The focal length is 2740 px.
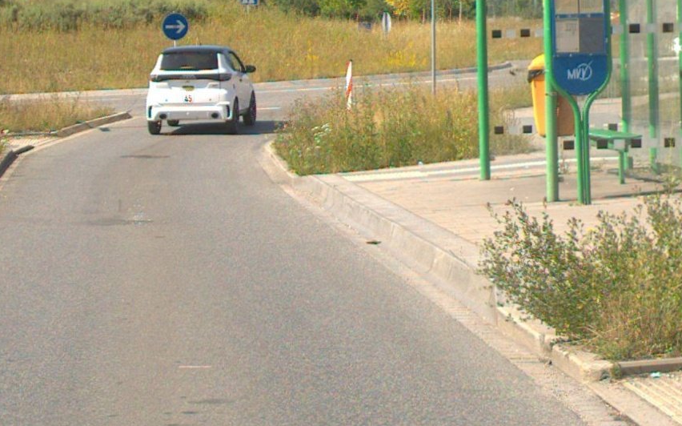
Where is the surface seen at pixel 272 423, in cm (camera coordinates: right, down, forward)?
(-29, 90, 1182)

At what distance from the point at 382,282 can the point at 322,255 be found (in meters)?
2.54

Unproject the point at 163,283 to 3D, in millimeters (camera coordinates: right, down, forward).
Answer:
(-1236, 484, 19111)

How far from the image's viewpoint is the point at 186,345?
1482 cm

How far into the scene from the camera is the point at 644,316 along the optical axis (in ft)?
43.3

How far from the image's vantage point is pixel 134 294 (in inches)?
718

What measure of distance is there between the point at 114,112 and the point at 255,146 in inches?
276

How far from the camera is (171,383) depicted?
13.1 metres

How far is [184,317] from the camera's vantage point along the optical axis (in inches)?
648

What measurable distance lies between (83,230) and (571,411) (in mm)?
13537

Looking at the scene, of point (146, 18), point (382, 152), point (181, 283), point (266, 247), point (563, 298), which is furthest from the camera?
point (146, 18)

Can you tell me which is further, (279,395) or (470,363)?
(470,363)

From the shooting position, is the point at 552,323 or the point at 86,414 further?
the point at 552,323

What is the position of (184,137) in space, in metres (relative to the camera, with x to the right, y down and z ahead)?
(-2.55, -1.23, 44.77)

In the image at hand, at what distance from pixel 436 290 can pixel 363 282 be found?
0.90m

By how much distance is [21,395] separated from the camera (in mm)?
12647

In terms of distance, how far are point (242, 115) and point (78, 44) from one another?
17027 mm

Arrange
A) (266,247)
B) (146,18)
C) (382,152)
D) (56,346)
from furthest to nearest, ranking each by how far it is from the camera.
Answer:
(146,18) > (382,152) > (266,247) > (56,346)

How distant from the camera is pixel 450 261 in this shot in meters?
20.1

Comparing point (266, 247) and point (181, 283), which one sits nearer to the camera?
point (181, 283)

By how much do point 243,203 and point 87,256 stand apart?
7799mm

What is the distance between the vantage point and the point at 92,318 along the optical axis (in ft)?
54.0

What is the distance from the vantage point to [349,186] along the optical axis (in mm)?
30463
